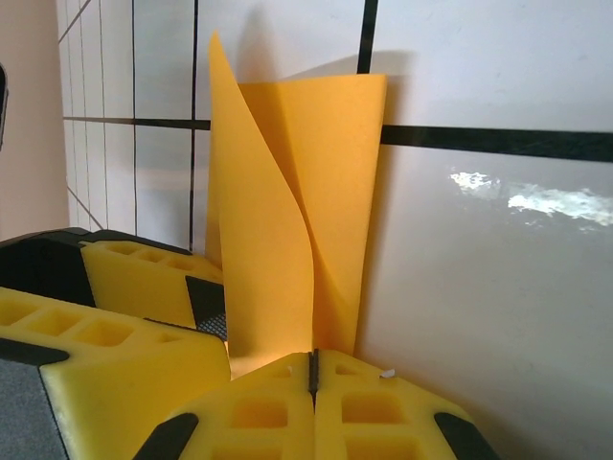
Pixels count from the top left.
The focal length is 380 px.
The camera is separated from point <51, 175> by 23.1 inches.
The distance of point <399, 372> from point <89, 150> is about 16.0 inches.
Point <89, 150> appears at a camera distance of 15.2 inches.
